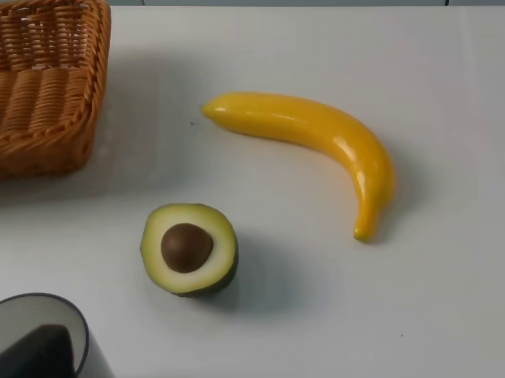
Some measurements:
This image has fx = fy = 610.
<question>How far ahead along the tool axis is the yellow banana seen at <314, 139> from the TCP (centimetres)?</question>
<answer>38 centimetres</answer>
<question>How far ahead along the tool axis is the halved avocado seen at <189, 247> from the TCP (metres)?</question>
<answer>0.25 metres</answer>
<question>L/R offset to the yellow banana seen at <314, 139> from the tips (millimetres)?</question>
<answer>right 28 millimetres</answer>
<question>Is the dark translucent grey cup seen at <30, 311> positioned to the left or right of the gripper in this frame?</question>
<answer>left</answer>
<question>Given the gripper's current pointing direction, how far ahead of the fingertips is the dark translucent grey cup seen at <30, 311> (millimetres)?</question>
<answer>170 millimetres</answer>
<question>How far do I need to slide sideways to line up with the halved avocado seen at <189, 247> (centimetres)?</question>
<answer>left 6 centimetres</answer>
